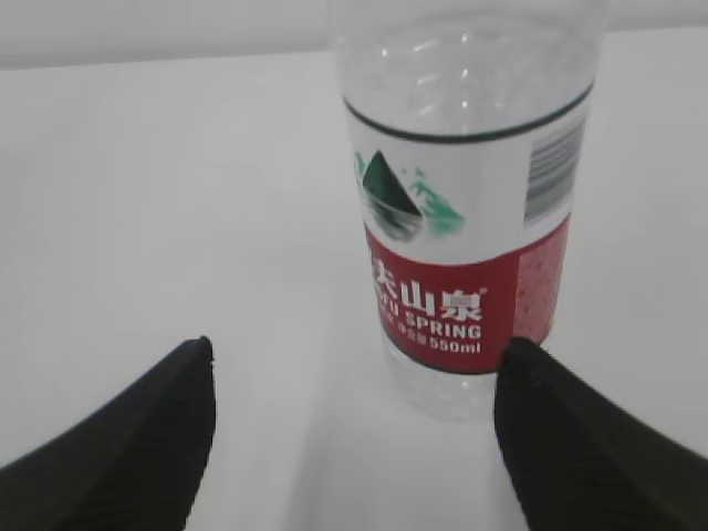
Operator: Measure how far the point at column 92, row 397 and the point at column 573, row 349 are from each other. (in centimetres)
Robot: Looks like 20.1 centimetres.
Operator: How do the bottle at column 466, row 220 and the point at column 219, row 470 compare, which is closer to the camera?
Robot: The bottle at column 466, row 220 sits closer.
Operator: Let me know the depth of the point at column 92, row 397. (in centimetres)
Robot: It's 23.4 centimetres away.
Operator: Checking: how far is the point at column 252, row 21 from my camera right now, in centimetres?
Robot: It's roughly 45.9 centimetres from the lens.
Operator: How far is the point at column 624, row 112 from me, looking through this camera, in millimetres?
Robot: 327 millimetres, roughly.
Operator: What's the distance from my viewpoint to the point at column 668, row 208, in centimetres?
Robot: Its depth is about 26.4 centimetres.
